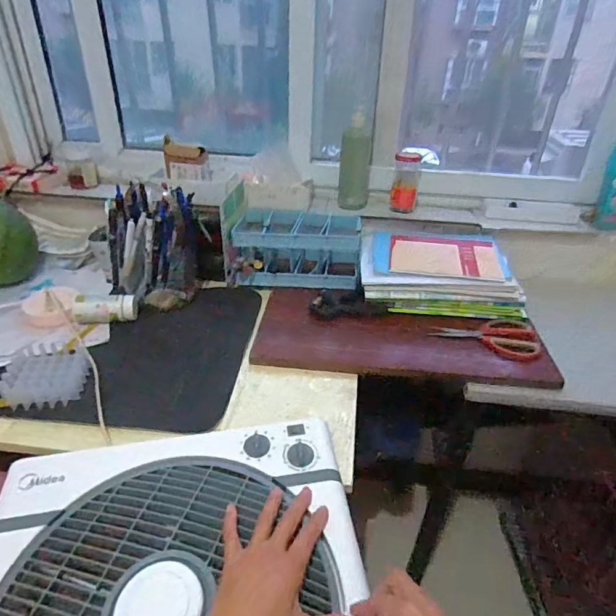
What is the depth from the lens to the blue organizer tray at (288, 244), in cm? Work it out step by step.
Edges: (230, 244), (360, 249)
Physical size parallel to the image plane ≈ 26.7 cm
Size in pixels = √((360 − 230)² + (249 − 244)²) = 130 px
Focal length ≈ 460 px
Depth = focal length × physical size ÷ size in pixels = 460 × 26.7 ÷ 130 = 94.5 cm
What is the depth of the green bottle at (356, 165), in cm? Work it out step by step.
Edges: (359, 107), (351, 210)
Physical size parallel to the image plane ≈ 23.2 cm
Size in pixels = √((359 − 351)² + (210 − 107)²) = 103 px
Depth = focal length × physical size ÷ size in pixels = 460 × 23.2 ÷ 103 = 103.6 cm
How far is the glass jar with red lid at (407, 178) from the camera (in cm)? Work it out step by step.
Edges: (410, 151), (401, 213)
Physical size parallel to the image plane ≈ 13.9 cm
Size in pixels = √((410 − 401)² + (213 − 151)²) = 63 px
Depth = focal length × physical size ÷ size in pixels = 460 × 13.9 ÷ 63 = 101.5 cm
